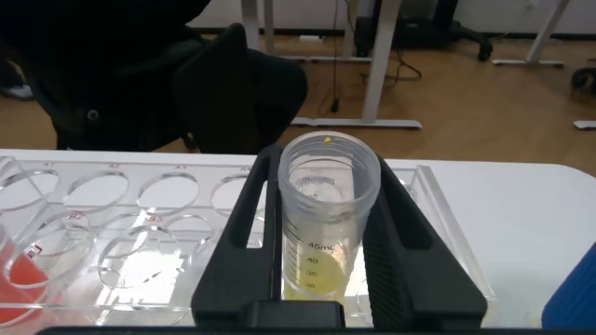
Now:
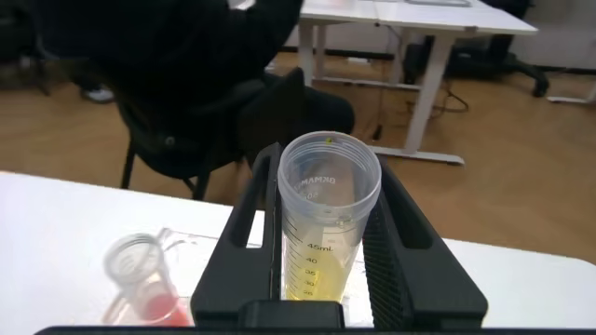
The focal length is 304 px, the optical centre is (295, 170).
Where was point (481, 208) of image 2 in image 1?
hidden
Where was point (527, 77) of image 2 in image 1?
[473, 43]
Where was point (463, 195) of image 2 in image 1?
[423, 158]
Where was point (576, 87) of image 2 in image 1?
[515, 50]
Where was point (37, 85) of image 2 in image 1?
out of view
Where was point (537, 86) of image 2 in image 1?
[481, 50]
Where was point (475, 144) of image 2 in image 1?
[430, 109]
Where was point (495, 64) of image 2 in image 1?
[442, 32]
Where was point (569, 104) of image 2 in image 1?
[511, 66]
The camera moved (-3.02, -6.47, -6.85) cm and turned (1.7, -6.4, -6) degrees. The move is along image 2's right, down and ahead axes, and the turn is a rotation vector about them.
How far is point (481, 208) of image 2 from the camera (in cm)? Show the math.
Same point in image 1: hidden, so can't triangulate
Depth ≈ 135.4 cm
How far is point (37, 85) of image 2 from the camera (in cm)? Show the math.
Same point in image 1: out of view, so can't triangulate
Depth ≈ 220.5 cm
